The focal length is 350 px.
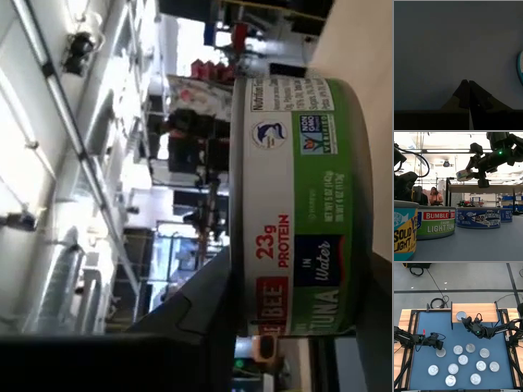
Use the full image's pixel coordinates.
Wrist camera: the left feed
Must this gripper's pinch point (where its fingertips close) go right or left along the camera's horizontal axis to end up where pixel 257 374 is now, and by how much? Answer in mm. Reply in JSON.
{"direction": "right", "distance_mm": 569}

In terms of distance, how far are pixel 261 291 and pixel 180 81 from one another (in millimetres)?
4291

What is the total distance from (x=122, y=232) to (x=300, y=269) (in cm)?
486.0

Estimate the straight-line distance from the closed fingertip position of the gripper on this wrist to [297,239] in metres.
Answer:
0.028

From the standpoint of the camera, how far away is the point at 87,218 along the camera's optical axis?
4.402 metres

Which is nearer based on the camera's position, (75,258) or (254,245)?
(254,245)

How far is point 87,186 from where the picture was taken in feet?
14.510

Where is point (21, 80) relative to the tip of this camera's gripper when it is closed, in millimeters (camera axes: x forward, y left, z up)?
(3609, 1691, 1140)

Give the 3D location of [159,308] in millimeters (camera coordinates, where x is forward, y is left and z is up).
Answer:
(67, 6, -21)

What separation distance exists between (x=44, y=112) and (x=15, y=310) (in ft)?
6.866

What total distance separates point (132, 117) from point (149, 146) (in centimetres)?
43.2

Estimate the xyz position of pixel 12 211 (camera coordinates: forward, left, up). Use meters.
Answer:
(3.790, 1.778, -0.158)

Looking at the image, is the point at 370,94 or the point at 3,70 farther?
the point at 3,70

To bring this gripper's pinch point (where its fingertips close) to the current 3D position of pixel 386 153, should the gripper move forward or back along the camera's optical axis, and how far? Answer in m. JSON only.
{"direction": "forward", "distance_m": 0.043}

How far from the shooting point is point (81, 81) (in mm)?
4410

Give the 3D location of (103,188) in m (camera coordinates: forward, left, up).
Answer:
(4.464, 1.089, 0.082)

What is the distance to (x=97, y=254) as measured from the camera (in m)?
4.703

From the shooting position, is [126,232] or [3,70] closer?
[3,70]

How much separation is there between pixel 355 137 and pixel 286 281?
39 millimetres

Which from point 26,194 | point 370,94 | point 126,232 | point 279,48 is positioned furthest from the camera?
point 126,232

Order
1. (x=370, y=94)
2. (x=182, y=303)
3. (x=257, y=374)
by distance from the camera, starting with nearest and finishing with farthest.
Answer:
(x=182, y=303), (x=370, y=94), (x=257, y=374)

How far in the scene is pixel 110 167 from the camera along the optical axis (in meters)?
4.664

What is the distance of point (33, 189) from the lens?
401.9cm

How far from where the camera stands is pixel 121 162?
4.741 meters

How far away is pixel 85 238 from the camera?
4.420m

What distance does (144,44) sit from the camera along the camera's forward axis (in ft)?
15.151

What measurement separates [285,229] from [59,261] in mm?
4458
